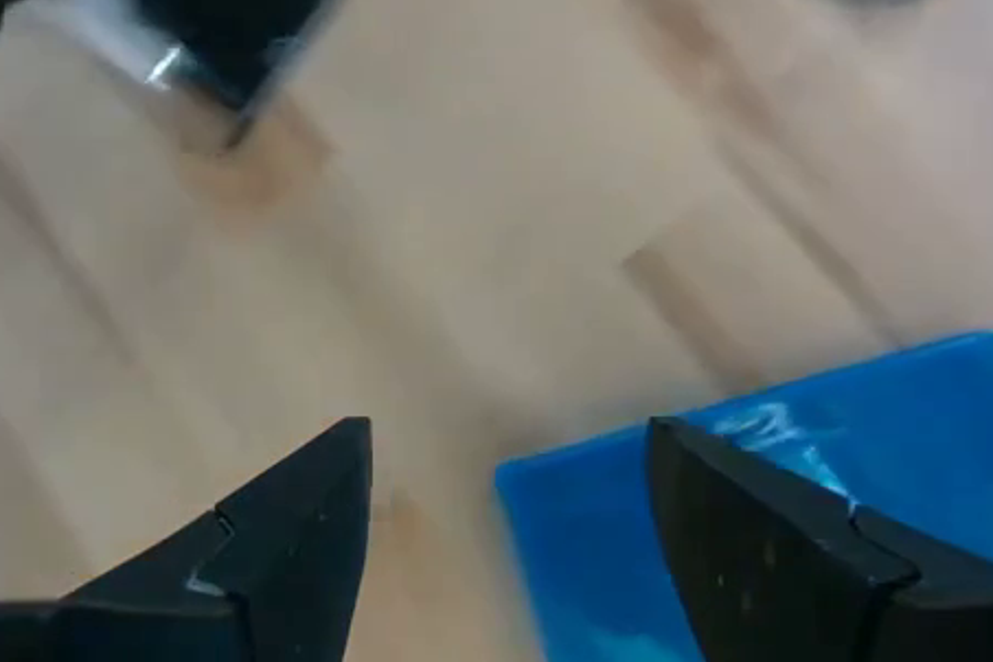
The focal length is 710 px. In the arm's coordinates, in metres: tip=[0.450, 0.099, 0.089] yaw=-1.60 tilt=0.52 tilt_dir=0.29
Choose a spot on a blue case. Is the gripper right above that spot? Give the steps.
Blue case: at (906, 428)
Where the gripper would land: (550, 449)
Gap right in the picture ≈ 0.092 m
Gap up in the picture ≈ 0.006 m
Picture right, in the arm's axes = (cos(yaw), sin(yaw)) = (cos(-1.60), sin(-1.60)) = (-0.029, -1.000)
Picture up, in the arm's axes = (-sin(yaw), cos(yaw)) = (1.000, -0.029)
Move = gap right × picture right + gap up × picture up = 0.092 × (-0.029, -1.000) + 0.006 × (1.000, -0.029) = (0.003, -0.092) m
New position = tip + move = (0.450, 0.099) + (0.003, -0.092) = (0.453, 0.007) m
Distance to move = √(0.003² + (-0.092)²) = 0.092 m
Lined up (within 0.02 m)? 0.092 ≥ 0.02, so no
